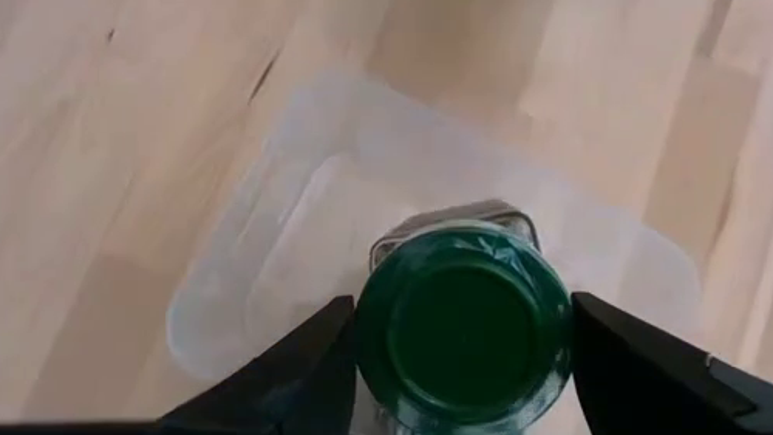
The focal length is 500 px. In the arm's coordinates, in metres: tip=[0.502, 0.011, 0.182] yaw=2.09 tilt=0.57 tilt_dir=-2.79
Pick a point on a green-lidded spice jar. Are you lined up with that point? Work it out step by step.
Green-lidded spice jar: pixel (463, 313)
Going straight down, the gripper lands at: (458, 322)
Gap right in the picture ≈ -0.003 m
Gap up in the picture ≈ 0.001 m
Picture right, in the arm's axes = (cos(yaw), sin(yaw)) = (cos(2.09), sin(2.09)) = (-0.496, 0.868)
Picture up, in the arm's axes = (-sin(yaw), cos(yaw)) = (-0.868, -0.496)
Move = gap right × picture right + gap up × picture up = -0.003 × (-0.496, 0.868) + 0.001 × (-0.868, -0.496) = (0.001, -0.003) m
Goal = tip + move = (0.502, 0.011) + (0.001, -0.003) = (0.503, 0.008) m
Distance to move = √(0.001² + (-0.003)²) = 0.003 m
Lined up (within 0.02 m)? 0.003 < 0.02, so yes
